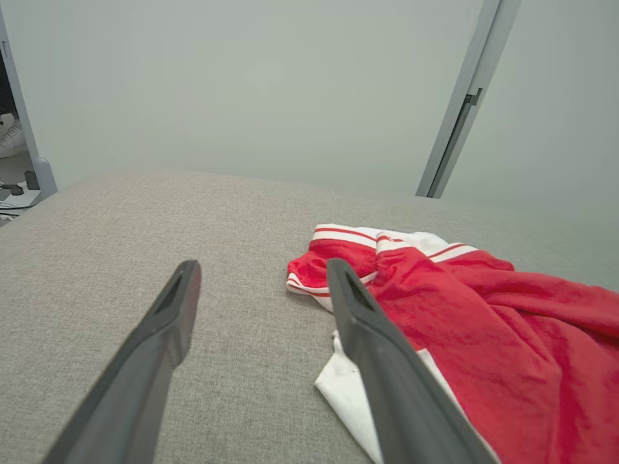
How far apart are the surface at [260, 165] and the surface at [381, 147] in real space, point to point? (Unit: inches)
About 11.1 in

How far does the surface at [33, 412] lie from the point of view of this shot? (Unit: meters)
About 0.158 m

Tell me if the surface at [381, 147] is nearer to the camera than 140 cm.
Yes

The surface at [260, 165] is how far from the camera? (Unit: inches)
About 30.0 in

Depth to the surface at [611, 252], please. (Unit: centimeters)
About 41.6 cm

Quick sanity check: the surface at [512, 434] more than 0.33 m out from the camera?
No

